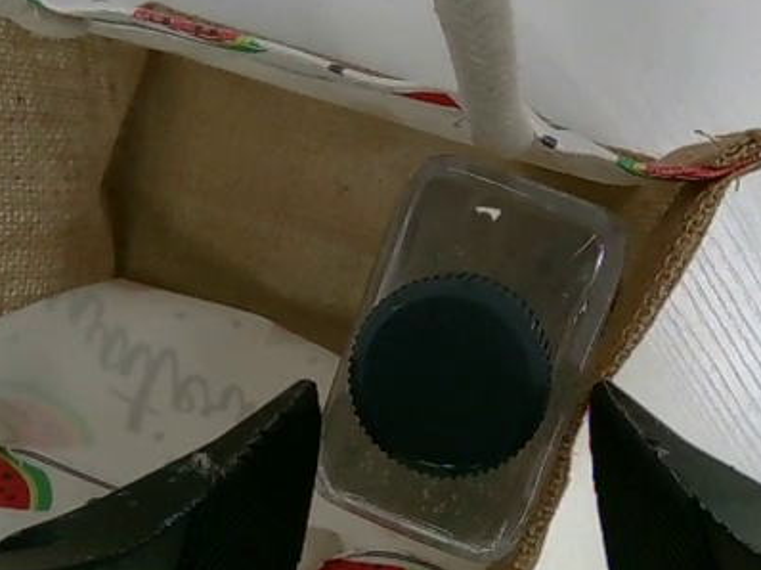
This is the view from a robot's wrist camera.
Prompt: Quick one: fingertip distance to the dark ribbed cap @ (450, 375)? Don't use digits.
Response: Two centimetres.

